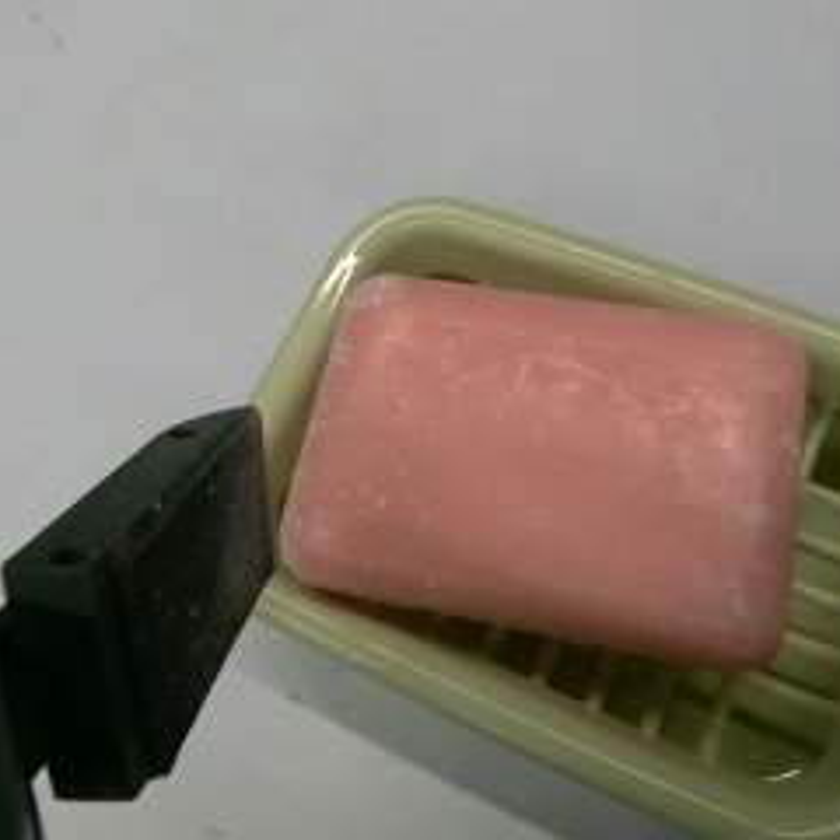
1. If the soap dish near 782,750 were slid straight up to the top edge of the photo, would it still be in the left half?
no
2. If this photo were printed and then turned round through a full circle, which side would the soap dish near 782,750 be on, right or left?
right
